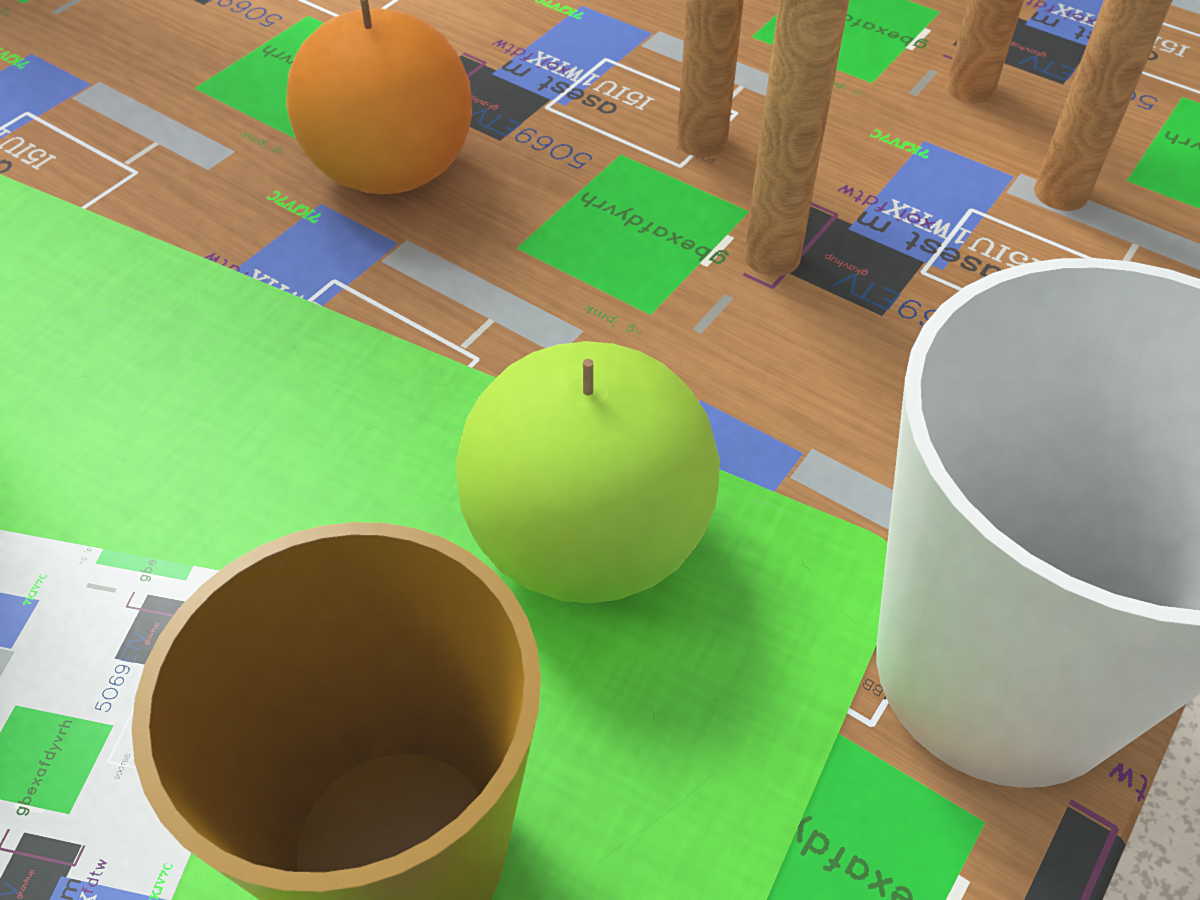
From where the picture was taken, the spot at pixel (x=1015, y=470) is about 29.6 cm away.
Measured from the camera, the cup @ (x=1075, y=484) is 29.5 cm away.
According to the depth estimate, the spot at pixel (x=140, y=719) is 20.7 cm from the camera.
